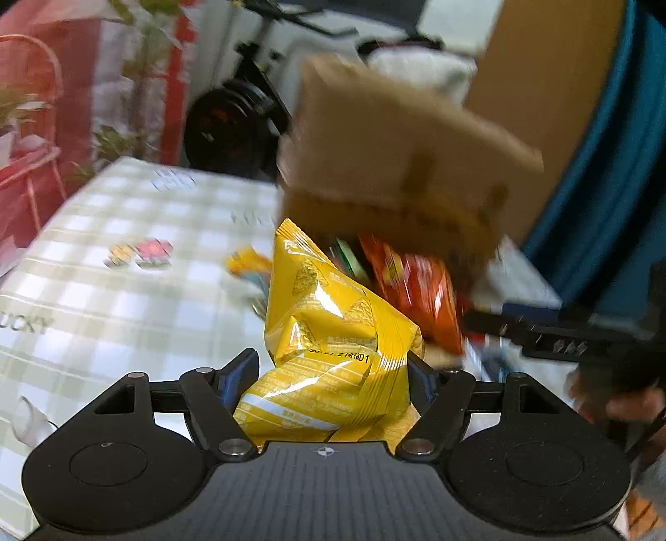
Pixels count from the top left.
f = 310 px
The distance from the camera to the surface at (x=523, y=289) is 19.4 inches.
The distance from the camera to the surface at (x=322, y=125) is 9.8 inches.
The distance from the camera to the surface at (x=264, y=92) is 42.0 inches.
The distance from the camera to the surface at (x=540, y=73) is 18.9 inches.
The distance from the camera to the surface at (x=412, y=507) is 1.7 inches.
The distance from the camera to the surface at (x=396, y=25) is 40.7 inches.
